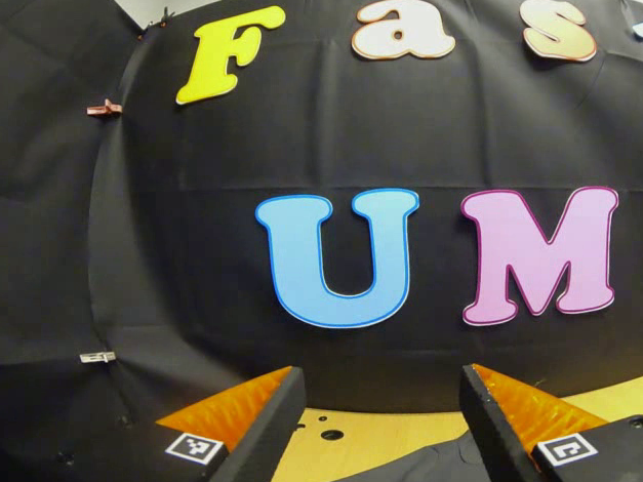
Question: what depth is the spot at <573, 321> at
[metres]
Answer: 0.535

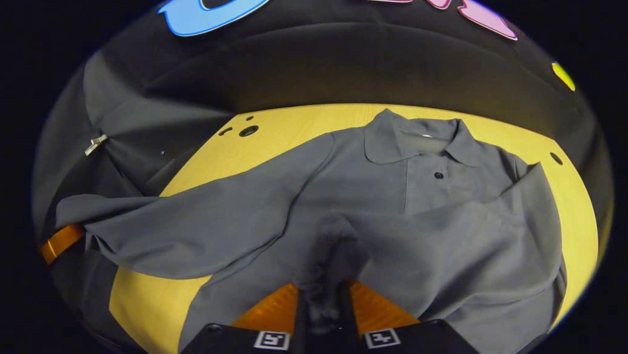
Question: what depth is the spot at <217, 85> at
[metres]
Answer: 0.423

